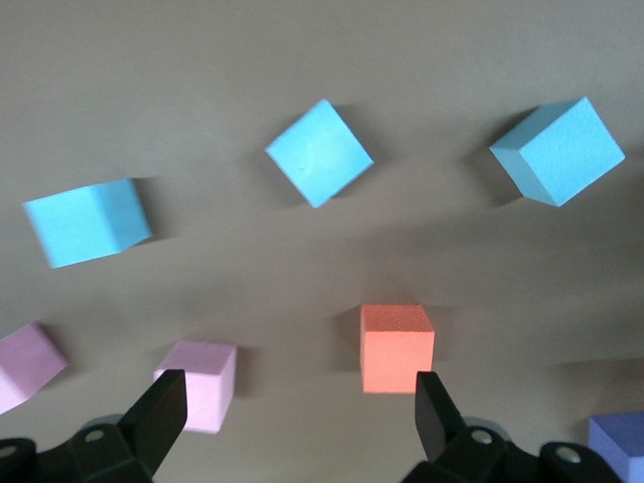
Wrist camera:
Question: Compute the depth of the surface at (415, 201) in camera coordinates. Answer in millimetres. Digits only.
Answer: 370

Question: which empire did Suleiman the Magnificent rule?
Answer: He ruled the Ottoman Empire.

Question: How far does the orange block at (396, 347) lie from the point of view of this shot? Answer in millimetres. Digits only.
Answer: 343

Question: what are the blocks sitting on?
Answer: a plain grey surface

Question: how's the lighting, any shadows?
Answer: It's fairly dim and uneven, with soft shadows around the blocks.

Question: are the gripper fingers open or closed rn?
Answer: open

